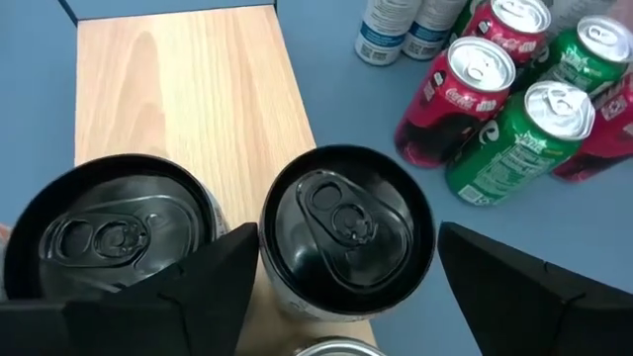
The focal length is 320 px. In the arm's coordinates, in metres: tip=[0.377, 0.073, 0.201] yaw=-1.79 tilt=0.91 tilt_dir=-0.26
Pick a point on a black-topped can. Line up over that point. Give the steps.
Black-topped can: pixel (345, 229)
Where the gripper would land: (348, 237)
Error right in the image: about -0.003 m
Error up in the image: about -0.004 m
Image right, in the arm's axes = (cos(yaw), sin(yaw)) = (cos(-1.79), sin(-1.79)) = (-0.217, -0.976)
Image up, in the arm's axes = (-sin(yaw), cos(yaw)) = (0.976, -0.217)
Move = error right * image right + error up * image up = -0.003 * (-0.217, -0.976) + (-0.004) * (0.976, -0.217) = (-0.003, 0.004) m
Target = tip + move = (0.377, 0.073) + (-0.003, 0.004) = (0.374, 0.077) m
Distance to move = sqrt((-0.003)^2 + 0.004^2) = 0.005 m
Lined up to begin with (within 0.02 m)? 0.005 < 0.02, so yes
